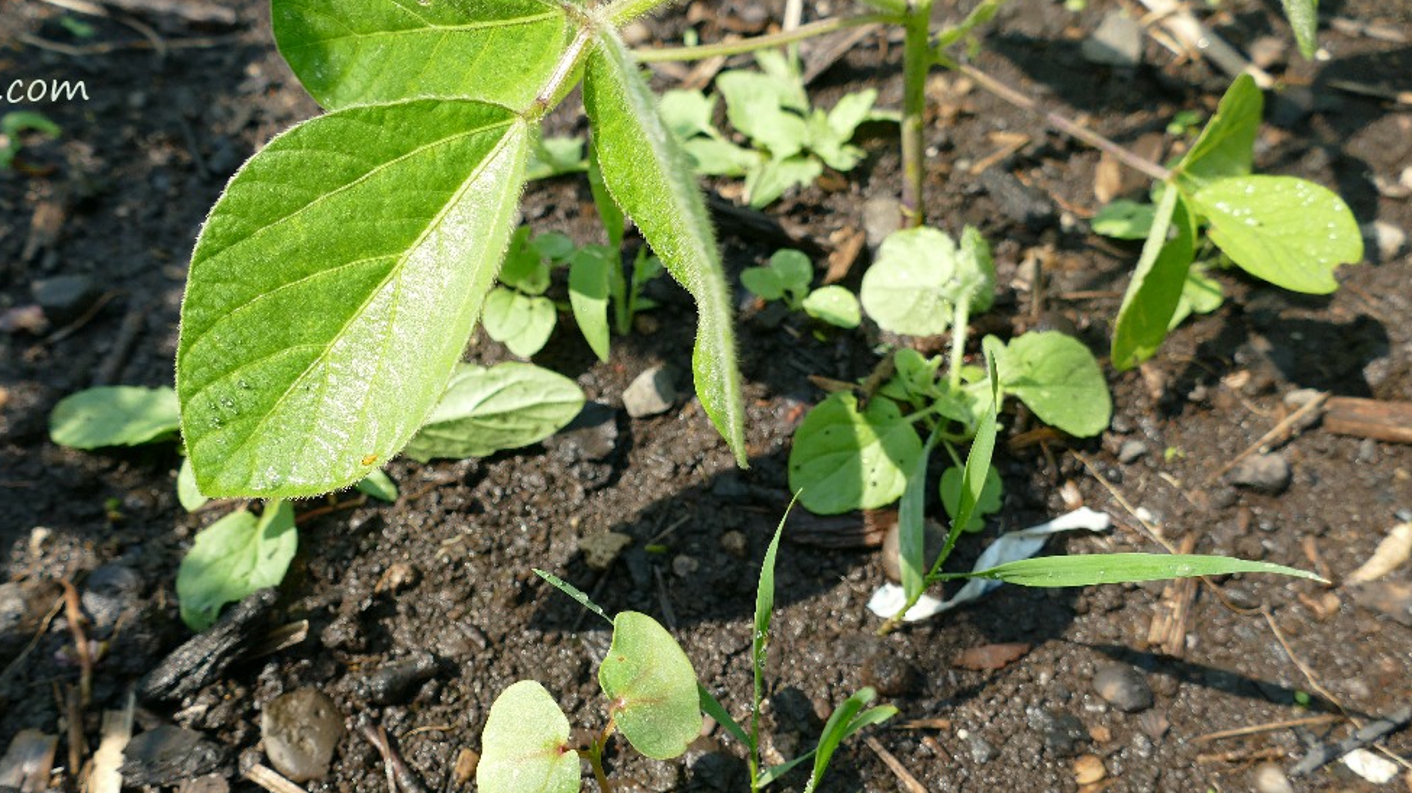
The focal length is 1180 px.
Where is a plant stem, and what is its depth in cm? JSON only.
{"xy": [756, 42], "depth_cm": 19.4}
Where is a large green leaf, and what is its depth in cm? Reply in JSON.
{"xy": [665, 220], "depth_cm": 12.9}
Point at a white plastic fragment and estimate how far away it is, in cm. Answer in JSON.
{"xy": [988, 560], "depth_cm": 19.7}
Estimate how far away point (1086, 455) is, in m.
0.210
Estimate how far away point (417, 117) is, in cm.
13.6
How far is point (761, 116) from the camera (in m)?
0.245
